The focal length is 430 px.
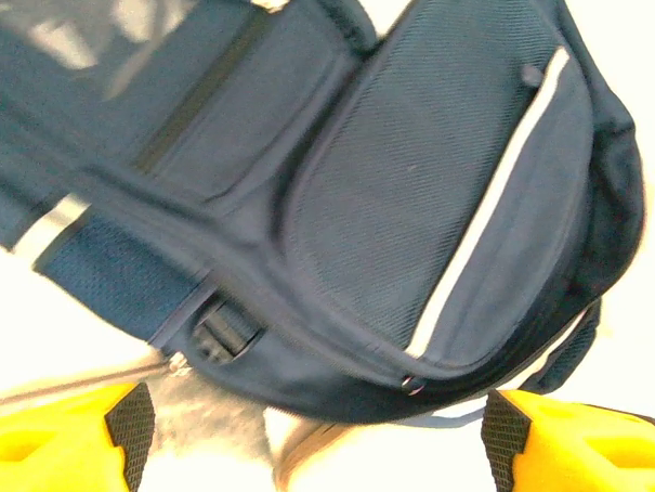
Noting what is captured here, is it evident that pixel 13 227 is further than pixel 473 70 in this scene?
No

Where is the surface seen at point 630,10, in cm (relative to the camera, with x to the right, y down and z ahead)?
(31.1, -24.1, 44.6)

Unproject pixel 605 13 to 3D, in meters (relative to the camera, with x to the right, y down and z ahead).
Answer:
(0.276, -0.230, 0.429)

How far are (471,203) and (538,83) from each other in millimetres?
96

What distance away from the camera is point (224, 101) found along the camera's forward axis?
7.48 inches

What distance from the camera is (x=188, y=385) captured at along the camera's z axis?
0.800ft

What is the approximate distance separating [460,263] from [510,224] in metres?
0.046

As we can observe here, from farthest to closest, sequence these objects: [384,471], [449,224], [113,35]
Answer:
[384,471], [449,224], [113,35]

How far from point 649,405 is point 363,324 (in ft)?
1.353

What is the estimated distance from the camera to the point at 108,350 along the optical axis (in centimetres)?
24.1

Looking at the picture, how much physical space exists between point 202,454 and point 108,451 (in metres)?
0.205

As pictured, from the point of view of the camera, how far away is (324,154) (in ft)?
0.669

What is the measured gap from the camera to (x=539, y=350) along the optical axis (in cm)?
24.9

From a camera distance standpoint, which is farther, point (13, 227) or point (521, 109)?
point (521, 109)

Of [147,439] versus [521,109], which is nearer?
[147,439]

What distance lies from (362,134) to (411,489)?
268 mm

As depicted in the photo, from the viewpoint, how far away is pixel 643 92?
0.452 m

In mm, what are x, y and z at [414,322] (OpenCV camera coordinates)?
(45, 40, 225)

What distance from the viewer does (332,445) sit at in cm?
26.6

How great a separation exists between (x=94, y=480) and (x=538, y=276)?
10.10 inches

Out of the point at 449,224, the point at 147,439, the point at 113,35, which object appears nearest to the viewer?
the point at 147,439

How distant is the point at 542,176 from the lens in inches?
10.72

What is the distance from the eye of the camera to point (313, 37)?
20.4cm
